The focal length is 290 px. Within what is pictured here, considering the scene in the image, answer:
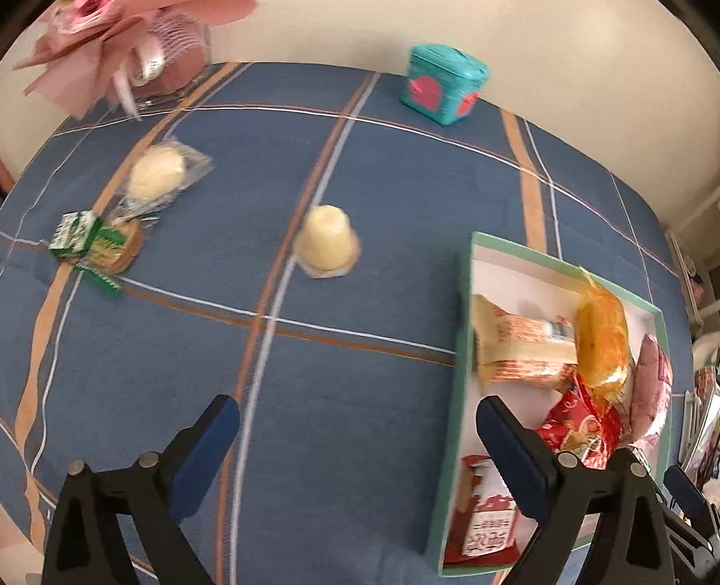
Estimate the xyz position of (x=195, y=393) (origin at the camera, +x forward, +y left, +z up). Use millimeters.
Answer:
(158, 105, -63)

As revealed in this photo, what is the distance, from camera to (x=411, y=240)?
0.729ft

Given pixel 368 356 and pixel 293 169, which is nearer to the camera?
pixel 368 356

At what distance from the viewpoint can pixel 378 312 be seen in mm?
196

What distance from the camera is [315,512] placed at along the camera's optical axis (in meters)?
0.138

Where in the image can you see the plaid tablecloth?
[381, 188]

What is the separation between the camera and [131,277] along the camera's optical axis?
0.182 metres

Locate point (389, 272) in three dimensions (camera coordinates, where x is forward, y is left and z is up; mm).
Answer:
(209, -21, 15)

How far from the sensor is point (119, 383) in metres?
0.149

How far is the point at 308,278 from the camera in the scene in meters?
0.200

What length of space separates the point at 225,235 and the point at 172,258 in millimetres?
46

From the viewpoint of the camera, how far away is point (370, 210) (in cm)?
22.9

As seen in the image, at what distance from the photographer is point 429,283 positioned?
209mm

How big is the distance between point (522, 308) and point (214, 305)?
231 mm

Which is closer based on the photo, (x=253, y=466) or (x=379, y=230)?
(x=253, y=466)

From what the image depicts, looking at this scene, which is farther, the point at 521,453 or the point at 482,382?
the point at 482,382

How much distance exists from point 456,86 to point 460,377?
0.291 metres

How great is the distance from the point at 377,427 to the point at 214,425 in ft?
0.370
